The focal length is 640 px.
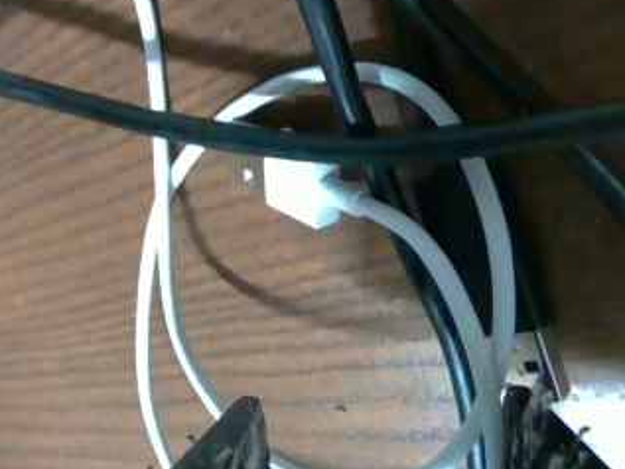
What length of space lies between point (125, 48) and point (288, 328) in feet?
0.214

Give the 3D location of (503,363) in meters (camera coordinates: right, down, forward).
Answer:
(0.030, 0.020, 0.099)

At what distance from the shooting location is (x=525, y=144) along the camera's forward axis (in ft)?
0.283

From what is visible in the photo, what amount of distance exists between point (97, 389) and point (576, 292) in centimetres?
13.0

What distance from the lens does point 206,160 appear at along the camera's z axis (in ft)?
0.424

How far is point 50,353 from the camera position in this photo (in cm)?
18.2

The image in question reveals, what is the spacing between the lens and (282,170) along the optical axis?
0.109 meters

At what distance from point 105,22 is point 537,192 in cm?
9.1

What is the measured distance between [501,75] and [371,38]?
0.077 ft

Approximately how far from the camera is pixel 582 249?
3.72 inches

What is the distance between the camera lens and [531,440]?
7.5cm

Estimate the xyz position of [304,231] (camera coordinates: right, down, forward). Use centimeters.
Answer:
(-0.1, -0.1, 12.2)

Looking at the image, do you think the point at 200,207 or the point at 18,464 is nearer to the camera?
the point at 200,207

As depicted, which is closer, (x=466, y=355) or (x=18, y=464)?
(x=466, y=355)

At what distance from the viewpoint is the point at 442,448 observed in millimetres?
121

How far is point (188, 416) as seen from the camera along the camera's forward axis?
15.9 cm

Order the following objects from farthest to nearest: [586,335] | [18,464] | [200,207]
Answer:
1. [18,464]
2. [200,207]
3. [586,335]

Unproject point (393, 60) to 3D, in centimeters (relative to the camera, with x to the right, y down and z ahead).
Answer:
(1.3, -2.8, 10.1)

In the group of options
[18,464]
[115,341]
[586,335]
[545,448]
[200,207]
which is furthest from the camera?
[18,464]

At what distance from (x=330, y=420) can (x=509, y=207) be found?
6.2 centimetres

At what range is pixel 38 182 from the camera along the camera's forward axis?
0.525 feet

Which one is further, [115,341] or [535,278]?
[115,341]
